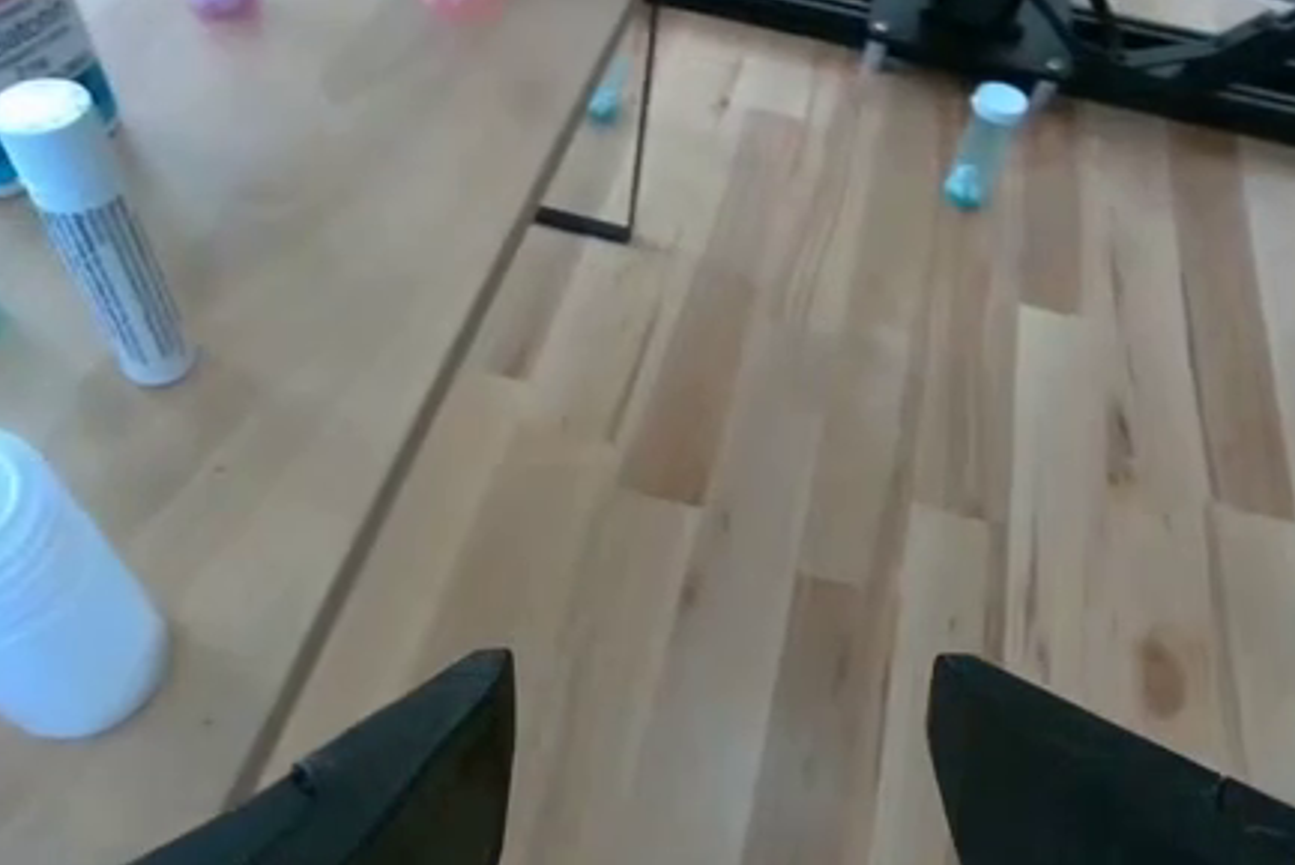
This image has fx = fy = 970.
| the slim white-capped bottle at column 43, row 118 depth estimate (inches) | 7 |
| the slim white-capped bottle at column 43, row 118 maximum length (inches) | 3 |
